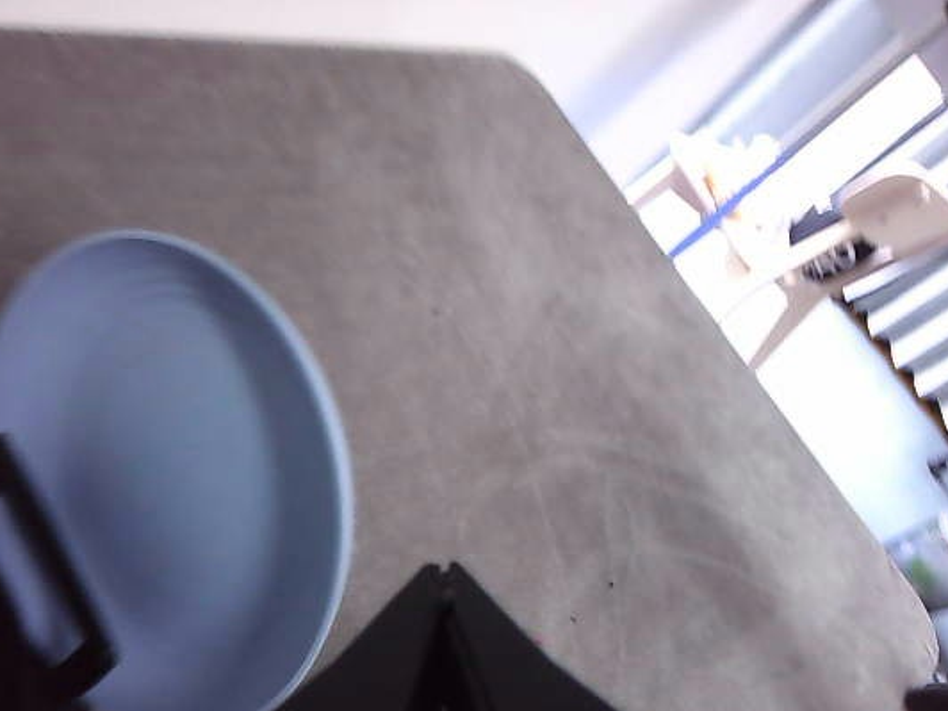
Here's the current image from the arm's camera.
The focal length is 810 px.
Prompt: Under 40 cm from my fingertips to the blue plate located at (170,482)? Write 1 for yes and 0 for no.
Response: 1

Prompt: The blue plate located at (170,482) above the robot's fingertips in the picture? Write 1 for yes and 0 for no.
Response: 1

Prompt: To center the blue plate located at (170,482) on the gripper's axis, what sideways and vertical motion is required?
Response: left by 11.8 cm, then down by 7.3 cm

